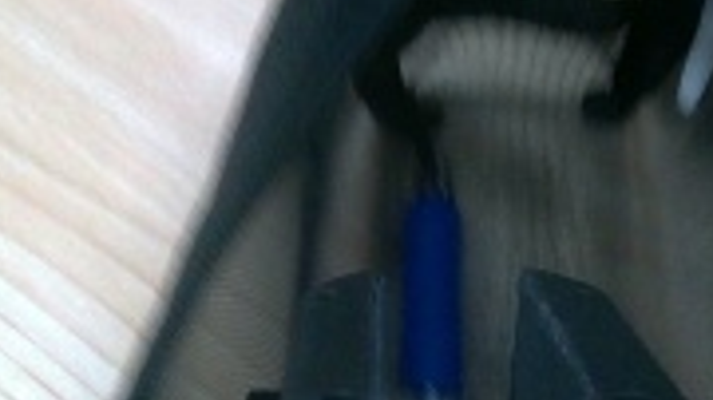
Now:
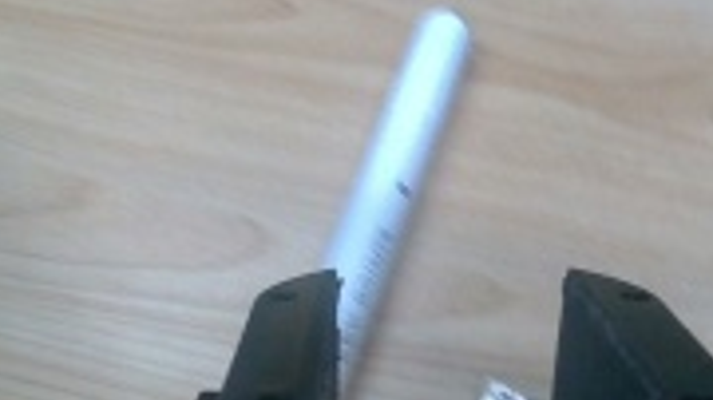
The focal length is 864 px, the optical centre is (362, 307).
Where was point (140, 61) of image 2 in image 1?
out of view
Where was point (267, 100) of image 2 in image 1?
out of view
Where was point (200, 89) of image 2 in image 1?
out of view
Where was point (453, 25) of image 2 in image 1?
out of view
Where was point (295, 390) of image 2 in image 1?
on the gripper
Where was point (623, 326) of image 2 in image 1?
on the gripper
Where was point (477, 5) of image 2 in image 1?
out of view
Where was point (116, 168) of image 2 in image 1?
out of view
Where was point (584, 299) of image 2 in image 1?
on the gripper
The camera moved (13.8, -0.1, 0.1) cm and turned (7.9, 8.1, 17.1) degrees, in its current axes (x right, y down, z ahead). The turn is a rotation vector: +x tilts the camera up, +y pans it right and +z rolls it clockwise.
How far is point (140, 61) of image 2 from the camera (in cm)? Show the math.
Match in image 1: out of view, so can't triangulate
Depth: about 20.2 cm
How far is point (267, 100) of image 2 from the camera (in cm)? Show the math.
Match in image 1: out of view, so can't triangulate
Depth: about 19.3 cm
